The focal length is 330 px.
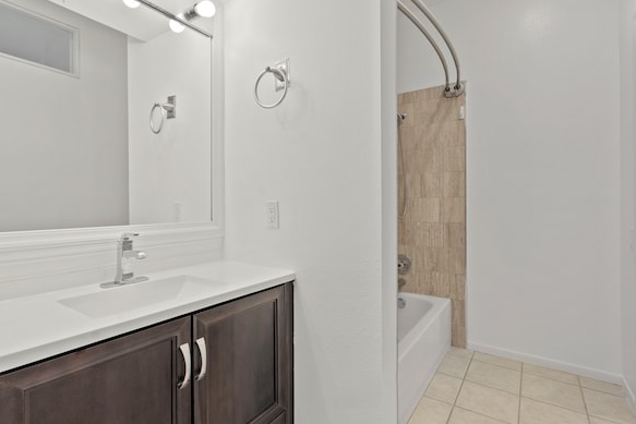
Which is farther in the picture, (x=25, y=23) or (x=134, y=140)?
(x=134, y=140)

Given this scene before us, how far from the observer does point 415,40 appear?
260 cm

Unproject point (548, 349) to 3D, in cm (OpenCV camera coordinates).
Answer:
(152, 91, 214)

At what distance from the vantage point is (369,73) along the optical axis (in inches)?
46.9

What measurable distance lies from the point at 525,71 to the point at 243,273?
2228mm

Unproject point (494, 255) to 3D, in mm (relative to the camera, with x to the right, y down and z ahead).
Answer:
(1257, 309, 2306)

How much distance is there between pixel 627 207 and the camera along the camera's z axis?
1.76 m

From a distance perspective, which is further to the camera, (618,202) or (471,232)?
(471,232)

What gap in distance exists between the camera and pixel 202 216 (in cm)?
164

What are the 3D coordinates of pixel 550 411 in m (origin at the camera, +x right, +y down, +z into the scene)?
(1.21, 1.04, 1.68)

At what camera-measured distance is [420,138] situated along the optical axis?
2563 mm

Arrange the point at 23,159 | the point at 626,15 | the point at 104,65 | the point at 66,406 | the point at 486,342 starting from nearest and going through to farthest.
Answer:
the point at 66,406 → the point at 23,159 → the point at 104,65 → the point at 626,15 → the point at 486,342

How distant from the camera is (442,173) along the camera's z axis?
2.47 meters

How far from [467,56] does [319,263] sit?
6.66ft

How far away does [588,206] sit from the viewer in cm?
200

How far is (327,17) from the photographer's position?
1.30m

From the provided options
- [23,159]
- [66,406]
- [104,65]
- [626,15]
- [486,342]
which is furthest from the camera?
[486,342]

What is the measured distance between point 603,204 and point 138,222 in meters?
2.57

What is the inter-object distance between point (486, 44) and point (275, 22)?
1.65 metres

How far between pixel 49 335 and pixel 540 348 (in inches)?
102

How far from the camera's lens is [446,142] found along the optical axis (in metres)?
2.45

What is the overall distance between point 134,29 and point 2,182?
81cm

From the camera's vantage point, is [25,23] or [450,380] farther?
[450,380]
